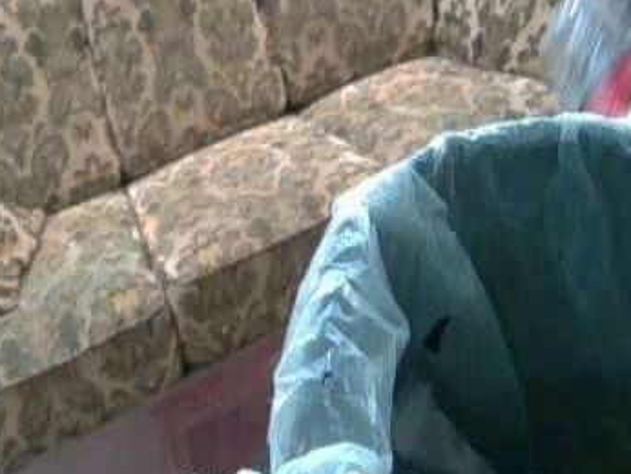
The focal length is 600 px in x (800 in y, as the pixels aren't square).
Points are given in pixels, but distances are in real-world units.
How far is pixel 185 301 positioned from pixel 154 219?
0.953ft

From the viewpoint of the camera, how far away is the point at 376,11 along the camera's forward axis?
1.94m

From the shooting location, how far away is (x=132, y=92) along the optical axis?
5.561 feet

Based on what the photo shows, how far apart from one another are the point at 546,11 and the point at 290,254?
2.948ft

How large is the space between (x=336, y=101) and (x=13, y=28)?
938 millimetres

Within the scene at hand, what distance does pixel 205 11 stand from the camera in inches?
69.28

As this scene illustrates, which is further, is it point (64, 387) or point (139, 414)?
point (64, 387)

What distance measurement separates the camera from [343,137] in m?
1.67

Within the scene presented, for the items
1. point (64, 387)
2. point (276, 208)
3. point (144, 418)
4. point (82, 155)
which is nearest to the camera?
point (144, 418)

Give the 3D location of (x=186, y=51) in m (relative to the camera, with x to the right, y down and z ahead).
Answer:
(-0.385, -0.412, 1.744)

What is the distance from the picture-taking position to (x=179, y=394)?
86.9 centimetres

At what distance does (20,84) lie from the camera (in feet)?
5.18

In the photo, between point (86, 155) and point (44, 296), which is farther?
point (86, 155)

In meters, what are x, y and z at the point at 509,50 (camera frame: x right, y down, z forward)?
(0.544, -0.397, 1.753)

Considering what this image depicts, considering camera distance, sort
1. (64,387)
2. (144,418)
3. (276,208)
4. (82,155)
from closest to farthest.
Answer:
(144,418) < (64,387) < (276,208) < (82,155)

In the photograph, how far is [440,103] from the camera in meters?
1.65

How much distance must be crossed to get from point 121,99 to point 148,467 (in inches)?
43.70

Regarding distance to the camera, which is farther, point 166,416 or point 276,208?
point 276,208

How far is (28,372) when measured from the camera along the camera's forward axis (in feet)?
3.75

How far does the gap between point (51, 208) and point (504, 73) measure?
51.44 inches

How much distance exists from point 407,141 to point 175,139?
68.2cm

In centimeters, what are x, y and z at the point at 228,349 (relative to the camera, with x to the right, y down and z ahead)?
(-19.8, 18.9, 131.8)

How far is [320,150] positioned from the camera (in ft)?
5.16
